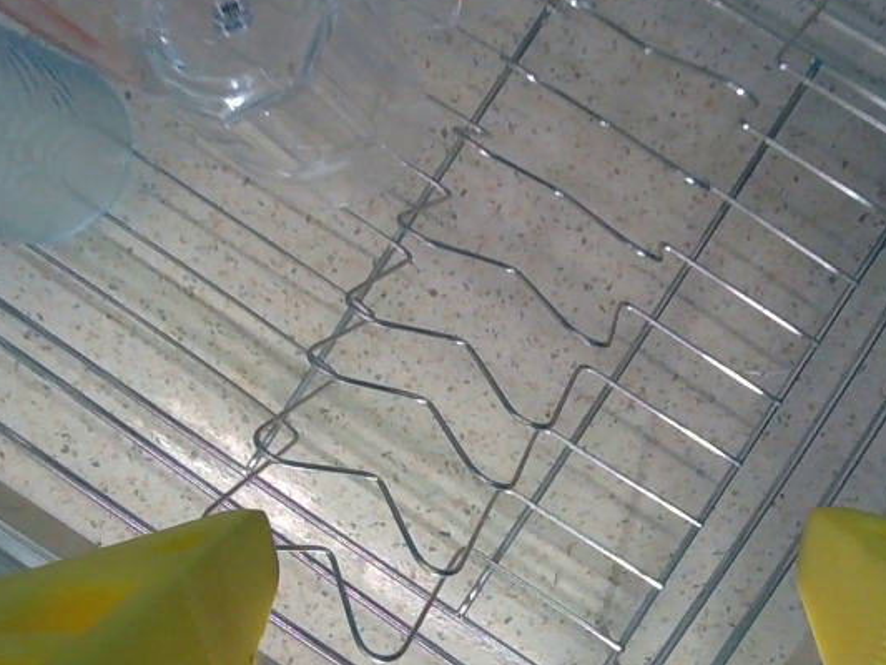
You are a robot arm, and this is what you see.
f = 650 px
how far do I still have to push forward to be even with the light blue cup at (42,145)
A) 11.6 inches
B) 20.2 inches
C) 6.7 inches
C) 6.7 inches

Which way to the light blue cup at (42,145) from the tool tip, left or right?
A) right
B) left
B) left

